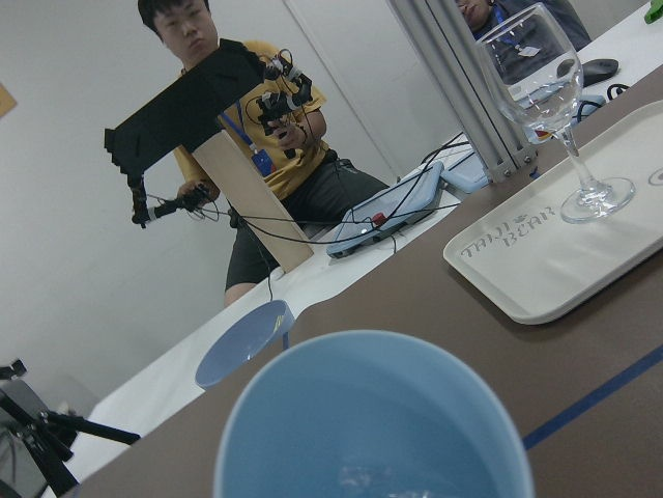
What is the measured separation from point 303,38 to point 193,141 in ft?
4.606

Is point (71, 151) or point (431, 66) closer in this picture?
point (431, 66)

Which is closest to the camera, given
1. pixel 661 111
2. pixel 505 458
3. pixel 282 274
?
pixel 505 458

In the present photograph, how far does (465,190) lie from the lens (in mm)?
923

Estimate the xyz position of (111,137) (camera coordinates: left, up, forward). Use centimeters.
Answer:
(52.5, 27.2, 114.6)

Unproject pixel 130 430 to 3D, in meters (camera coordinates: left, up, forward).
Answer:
(0.457, -0.403, 1.089)

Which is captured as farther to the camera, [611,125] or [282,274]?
[282,274]

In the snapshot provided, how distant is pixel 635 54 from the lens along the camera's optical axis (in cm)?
104.4

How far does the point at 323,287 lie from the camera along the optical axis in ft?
3.413

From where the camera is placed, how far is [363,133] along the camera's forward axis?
2480 millimetres

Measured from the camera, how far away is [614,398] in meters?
0.297

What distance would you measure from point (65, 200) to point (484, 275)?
93.51 inches

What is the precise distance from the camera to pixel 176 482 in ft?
1.799

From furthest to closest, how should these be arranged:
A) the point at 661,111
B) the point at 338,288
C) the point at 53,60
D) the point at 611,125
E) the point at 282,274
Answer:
the point at 53,60, the point at 282,274, the point at 338,288, the point at 611,125, the point at 661,111

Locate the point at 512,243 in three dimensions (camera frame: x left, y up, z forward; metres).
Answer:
(-0.192, 0.009, 0.512)

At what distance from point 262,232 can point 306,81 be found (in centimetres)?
41.1

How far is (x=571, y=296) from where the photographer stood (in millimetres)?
372

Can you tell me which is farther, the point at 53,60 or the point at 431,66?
the point at 53,60

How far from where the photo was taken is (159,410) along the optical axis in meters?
1.073

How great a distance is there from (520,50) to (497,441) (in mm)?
351

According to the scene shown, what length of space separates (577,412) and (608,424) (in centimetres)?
2.1

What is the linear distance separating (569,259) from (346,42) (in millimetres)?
2180

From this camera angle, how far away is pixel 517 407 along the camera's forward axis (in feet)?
1.112
